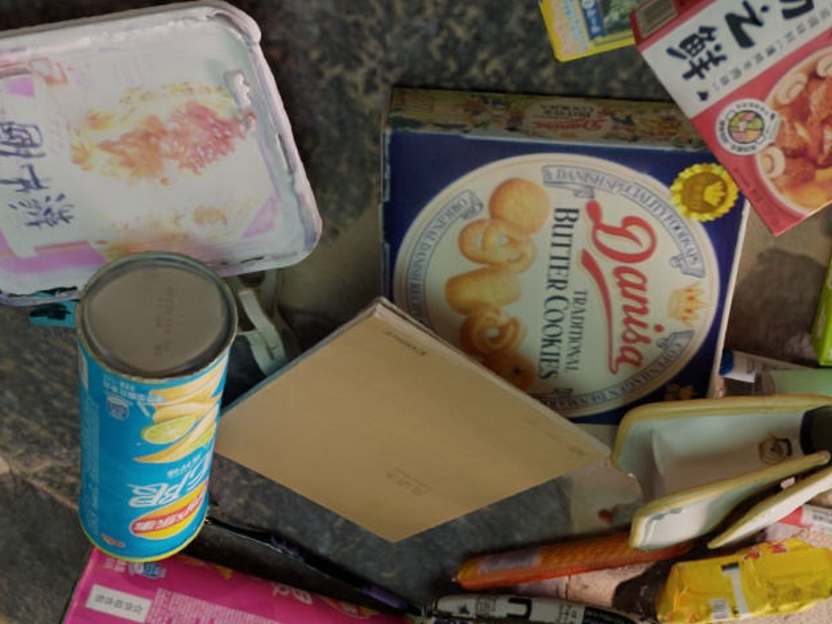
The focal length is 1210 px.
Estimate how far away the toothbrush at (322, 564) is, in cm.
76.6
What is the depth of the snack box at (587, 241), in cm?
62.8
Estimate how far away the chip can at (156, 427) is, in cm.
61.8
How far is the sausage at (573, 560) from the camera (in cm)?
77.0
